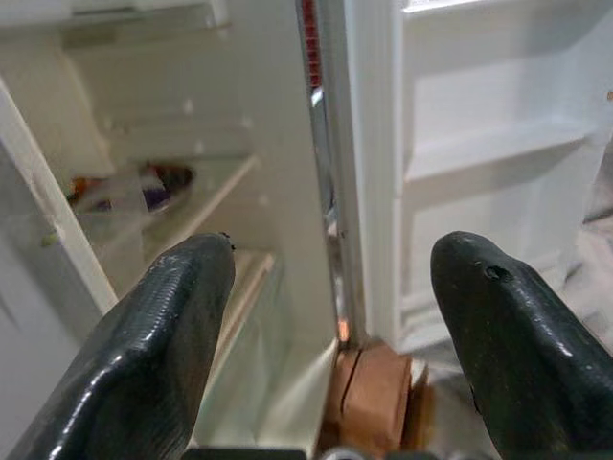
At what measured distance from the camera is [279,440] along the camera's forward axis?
0.643 metres

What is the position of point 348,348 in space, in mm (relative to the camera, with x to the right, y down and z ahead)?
(82, 260, 846)

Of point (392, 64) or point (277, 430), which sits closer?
point (392, 64)

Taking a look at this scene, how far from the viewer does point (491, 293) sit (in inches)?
2.89

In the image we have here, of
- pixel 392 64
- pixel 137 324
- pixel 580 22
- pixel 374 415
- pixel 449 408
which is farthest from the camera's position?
pixel 449 408

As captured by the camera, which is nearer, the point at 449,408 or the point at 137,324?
the point at 137,324

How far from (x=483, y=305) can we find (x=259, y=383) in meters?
0.626

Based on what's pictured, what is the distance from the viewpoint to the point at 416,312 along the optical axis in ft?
2.303

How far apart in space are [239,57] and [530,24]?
0.387m

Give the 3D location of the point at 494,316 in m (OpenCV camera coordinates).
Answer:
(0.034, 0.016, 0.072)

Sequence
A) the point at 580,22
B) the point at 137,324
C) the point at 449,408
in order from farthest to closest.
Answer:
the point at 449,408 > the point at 580,22 > the point at 137,324

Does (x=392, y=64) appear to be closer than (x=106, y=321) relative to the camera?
No

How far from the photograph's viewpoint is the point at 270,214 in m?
0.665

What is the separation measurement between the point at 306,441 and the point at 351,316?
0.797 feet

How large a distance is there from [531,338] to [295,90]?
20.21 inches

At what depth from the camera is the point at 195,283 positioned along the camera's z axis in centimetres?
7.3

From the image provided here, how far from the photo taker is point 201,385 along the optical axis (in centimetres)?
7.9

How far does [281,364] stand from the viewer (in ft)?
2.428

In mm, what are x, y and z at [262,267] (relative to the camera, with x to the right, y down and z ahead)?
(-75, 63, 623)

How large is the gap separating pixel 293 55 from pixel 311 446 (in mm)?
594

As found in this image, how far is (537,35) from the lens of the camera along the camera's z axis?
0.530 m

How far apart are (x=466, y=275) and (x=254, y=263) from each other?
56.2 centimetres

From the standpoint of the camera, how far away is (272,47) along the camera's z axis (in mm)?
502
